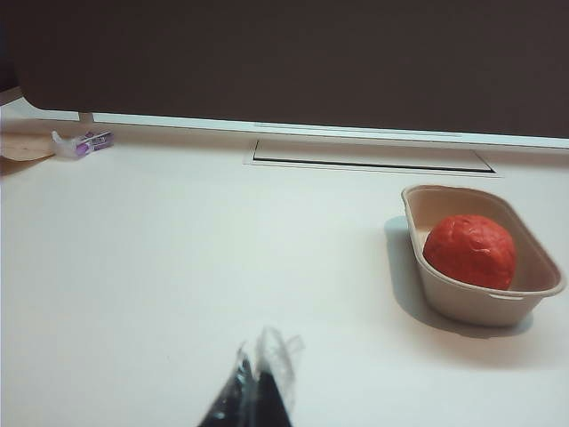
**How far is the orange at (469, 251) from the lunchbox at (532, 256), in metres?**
approximately 0.085 metres

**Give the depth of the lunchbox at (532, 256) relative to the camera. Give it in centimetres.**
approximately 35.9 centimetres

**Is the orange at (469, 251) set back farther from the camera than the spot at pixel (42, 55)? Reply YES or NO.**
NO

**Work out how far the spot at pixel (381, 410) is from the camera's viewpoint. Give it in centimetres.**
approximately 26.5 centimetres

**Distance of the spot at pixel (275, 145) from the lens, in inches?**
approximately 27.4 inches

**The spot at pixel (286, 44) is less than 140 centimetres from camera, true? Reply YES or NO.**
YES

